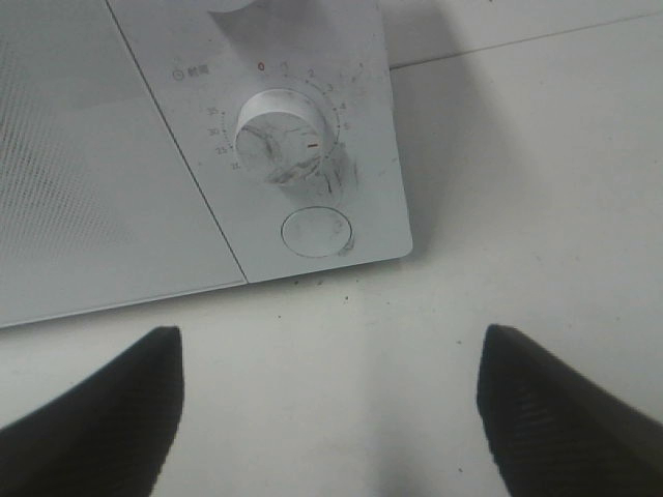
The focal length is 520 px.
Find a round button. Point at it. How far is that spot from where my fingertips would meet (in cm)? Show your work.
Where the fingertips would meet: pixel (332, 363), depth ≈ 12.0 cm
Round button: pixel (316, 232), depth ≈ 26.2 cm
Ahead = object depth − fingertip depth = 26.2 − 12.0 = 14.2 cm
Right of the fingertips ≈ -0.8 cm
Down from the fingertips ≈ -2.9 cm
Straight-line distance = √(ahead² + right² + down²) = √(14.2² + (-0.8)² + (-2.9)²) = 14.5 cm
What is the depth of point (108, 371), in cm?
9.3
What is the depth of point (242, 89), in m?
0.21
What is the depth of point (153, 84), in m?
0.21
